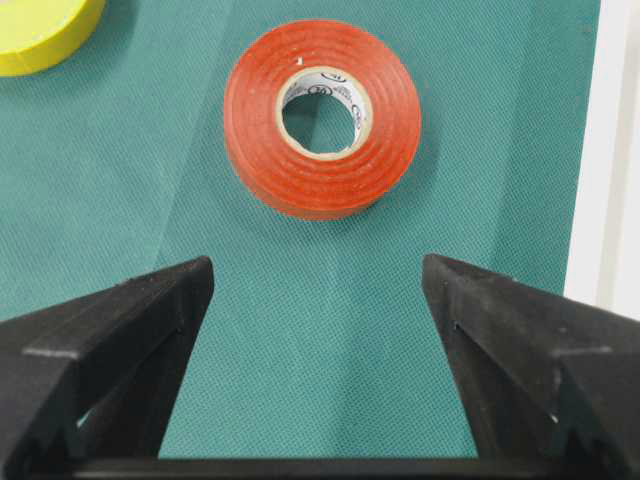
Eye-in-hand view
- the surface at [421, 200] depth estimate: 258 mm.
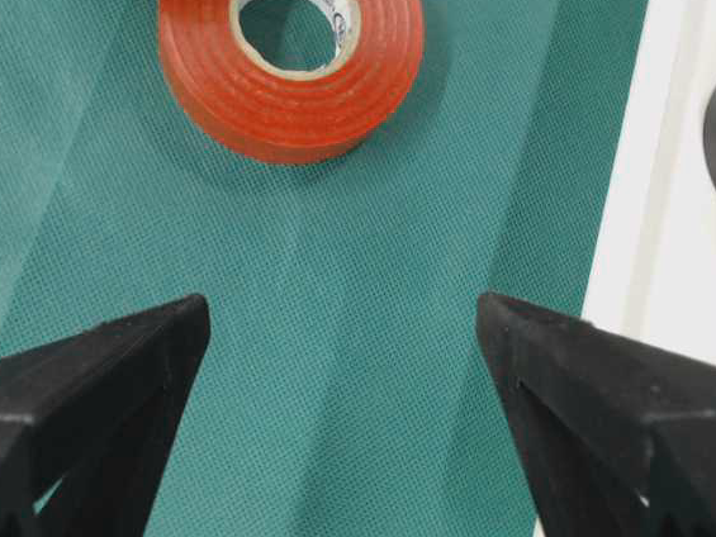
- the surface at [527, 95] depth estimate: 259 mm.
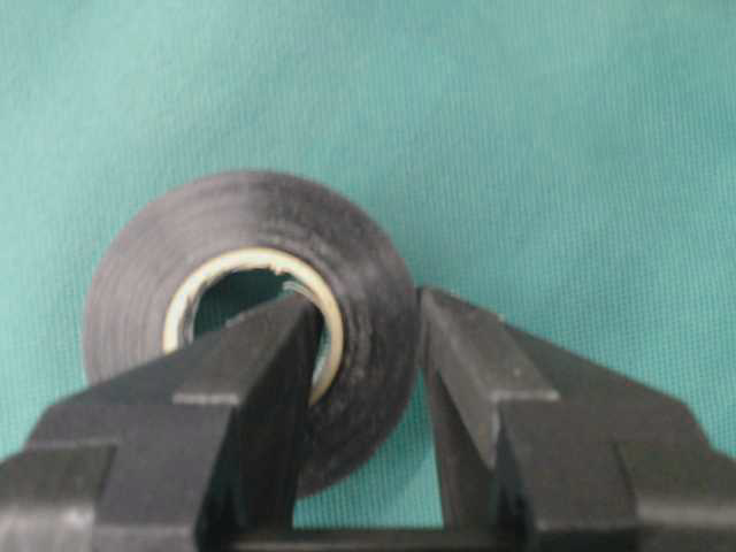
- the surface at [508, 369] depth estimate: 102 mm.
